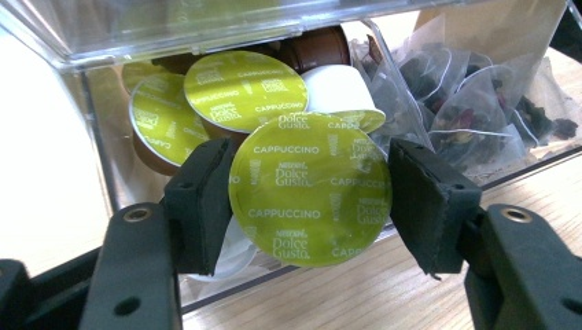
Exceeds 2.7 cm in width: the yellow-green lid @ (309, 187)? Yes
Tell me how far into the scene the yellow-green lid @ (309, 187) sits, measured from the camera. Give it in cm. 8.6 cm
